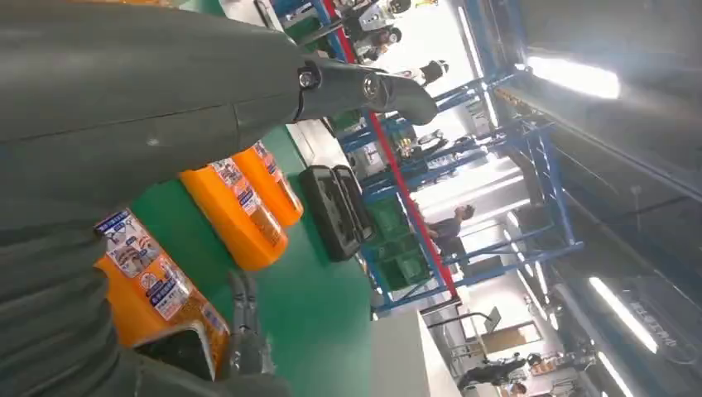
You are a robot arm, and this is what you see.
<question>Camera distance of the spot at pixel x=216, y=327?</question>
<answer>Roughly 35.2 cm from the viewpoint.</answer>
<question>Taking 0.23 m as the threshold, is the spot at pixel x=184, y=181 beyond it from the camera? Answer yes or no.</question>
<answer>Yes.</answer>
